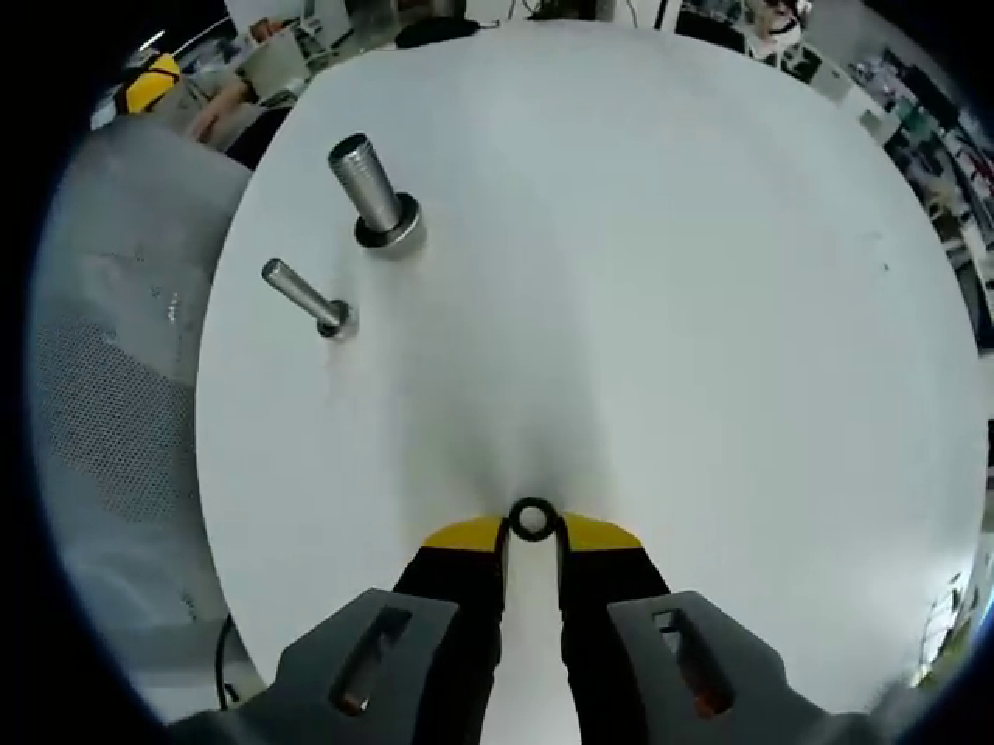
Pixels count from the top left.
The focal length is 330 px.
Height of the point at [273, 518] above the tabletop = 0.00 m
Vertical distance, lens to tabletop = 0.13 m
